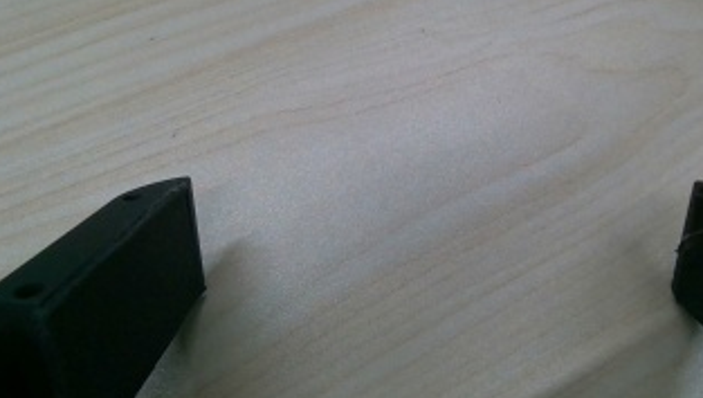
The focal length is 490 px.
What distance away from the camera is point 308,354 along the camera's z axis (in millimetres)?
100

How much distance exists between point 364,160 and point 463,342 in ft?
0.150

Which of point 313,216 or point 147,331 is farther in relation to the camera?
point 313,216

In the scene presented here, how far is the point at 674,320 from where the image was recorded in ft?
0.312

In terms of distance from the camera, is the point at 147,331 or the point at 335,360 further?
the point at 335,360

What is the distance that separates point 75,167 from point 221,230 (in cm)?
4.0

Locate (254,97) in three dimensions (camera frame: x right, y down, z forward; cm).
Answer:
(-2.4, -2.6, 12.4)

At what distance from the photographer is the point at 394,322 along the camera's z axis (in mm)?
101

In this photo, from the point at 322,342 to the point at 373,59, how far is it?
71mm

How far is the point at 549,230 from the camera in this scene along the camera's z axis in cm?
10.4

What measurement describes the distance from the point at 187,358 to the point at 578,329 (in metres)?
0.079

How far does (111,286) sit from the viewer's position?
68mm

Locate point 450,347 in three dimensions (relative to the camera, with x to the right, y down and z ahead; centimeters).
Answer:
(2.0, 3.0, 9.8)

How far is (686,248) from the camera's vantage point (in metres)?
0.080

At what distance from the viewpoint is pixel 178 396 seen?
0.099 metres

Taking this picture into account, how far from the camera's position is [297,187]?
0.114m

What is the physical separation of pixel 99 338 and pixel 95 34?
0.100 meters

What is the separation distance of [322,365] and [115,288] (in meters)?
0.044

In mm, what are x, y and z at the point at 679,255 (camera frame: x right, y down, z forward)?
(64, 11, 90)

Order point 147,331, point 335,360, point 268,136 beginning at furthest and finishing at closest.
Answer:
point 268,136
point 335,360
point 147,331

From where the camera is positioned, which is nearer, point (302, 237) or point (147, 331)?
point (147, 331)

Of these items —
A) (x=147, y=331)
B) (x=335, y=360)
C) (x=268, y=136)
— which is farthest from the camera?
(x=268, y=136)

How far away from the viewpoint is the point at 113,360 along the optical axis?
0.070 metres
